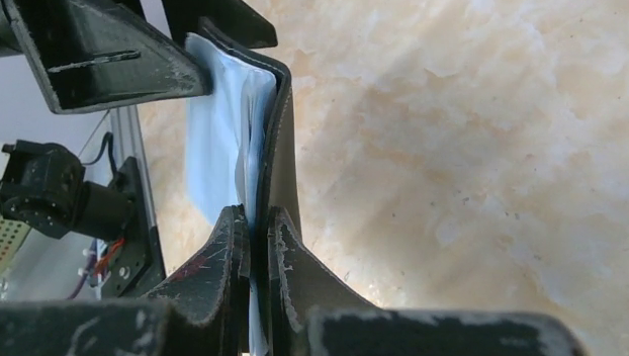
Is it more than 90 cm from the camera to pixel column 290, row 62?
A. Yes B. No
B
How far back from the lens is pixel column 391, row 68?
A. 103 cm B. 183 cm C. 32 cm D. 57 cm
C
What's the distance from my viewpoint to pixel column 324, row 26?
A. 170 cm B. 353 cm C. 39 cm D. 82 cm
C
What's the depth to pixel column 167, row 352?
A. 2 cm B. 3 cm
B
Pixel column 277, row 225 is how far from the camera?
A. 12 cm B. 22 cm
A
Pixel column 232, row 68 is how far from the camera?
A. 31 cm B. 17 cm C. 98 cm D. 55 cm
B
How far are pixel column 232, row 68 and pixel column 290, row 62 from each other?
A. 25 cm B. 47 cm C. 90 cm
A
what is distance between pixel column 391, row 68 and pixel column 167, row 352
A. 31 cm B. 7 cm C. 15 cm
A
